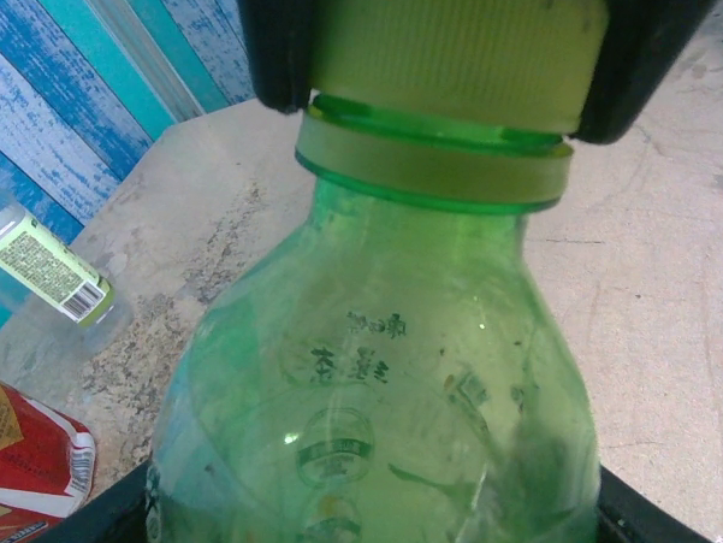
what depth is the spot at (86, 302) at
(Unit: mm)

365 millimetres

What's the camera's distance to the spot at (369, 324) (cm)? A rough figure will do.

7 centimetres

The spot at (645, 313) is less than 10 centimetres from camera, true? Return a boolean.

False

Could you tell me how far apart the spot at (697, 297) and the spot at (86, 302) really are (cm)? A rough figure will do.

40 centimetres

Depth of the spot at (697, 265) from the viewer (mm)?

231 millimetres

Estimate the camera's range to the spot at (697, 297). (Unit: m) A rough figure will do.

0.22 metres

